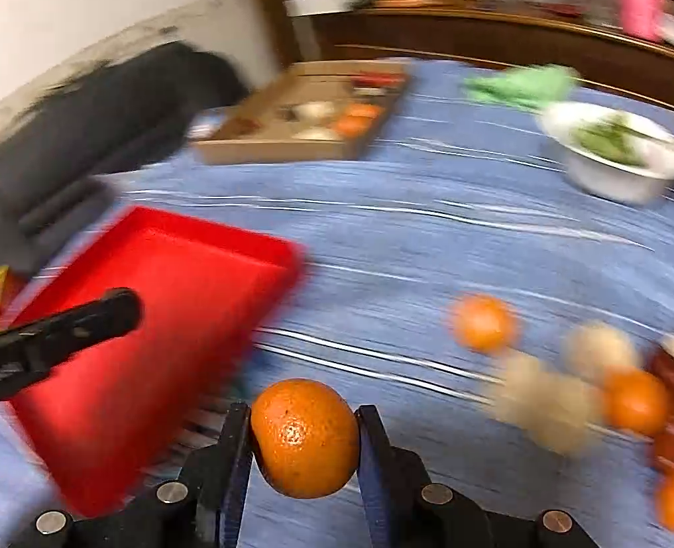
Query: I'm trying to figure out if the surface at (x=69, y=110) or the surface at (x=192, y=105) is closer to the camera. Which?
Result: surface at (x=69, y=110)
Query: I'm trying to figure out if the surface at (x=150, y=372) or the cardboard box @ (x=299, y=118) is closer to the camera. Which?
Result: surface at (x=150, y=372)
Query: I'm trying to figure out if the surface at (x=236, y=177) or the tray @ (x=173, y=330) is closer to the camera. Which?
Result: tray @ (x=173, y=330)
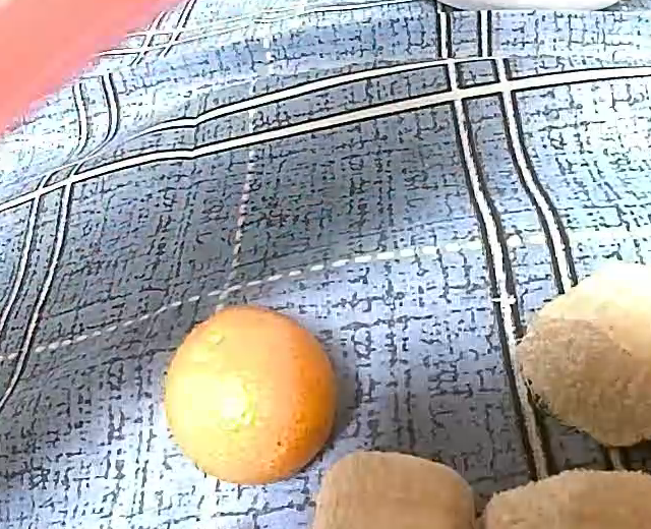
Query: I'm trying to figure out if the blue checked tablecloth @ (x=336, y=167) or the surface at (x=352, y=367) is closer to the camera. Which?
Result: surface at (x=352, y=367)
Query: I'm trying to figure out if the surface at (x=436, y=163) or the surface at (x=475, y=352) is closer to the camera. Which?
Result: surface at (x=475, y=352)
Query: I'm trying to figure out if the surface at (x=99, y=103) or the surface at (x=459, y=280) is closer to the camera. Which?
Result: surface at (x=459, y=280)
